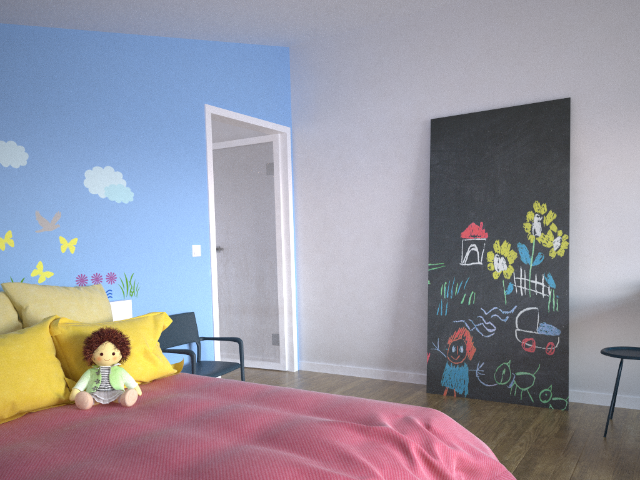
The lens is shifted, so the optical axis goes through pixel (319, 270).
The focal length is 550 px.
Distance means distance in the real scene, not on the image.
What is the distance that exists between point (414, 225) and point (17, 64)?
2.78m

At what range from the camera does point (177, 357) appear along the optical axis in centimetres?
373

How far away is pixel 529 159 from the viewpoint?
3.72 meters

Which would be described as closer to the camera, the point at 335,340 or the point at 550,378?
the point at 550,378

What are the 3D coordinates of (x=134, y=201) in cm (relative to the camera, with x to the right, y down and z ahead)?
(-115, -43, 343)

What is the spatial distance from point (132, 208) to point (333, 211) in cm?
178

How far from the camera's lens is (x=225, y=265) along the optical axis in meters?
5.14

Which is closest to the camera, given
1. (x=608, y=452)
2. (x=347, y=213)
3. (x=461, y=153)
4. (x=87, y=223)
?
(x=608, y=452)

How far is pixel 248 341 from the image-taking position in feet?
16.6

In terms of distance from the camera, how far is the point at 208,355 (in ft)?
13.0

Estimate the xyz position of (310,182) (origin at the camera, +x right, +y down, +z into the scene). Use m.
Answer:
(-0.08, -0.75, 4.76)

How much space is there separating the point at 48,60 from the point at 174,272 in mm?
1433

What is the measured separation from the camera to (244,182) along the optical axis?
499 cm

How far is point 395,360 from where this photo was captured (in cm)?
441

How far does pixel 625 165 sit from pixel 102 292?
3232 millimetres

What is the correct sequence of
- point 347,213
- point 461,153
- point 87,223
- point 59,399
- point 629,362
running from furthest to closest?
point 347,213 → point 461,153 → point 629,362 → point 87,223 → point 59,399

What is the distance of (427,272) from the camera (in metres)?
4.23

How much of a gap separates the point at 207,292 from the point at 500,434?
2.15 m

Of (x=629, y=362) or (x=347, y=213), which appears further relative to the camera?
(x=347, y=213)

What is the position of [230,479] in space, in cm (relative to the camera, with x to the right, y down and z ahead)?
(-24, 57, 151)

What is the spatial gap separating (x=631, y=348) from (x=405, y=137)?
7.05 feet

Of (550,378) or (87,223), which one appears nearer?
(87,223)

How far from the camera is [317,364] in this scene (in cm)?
481
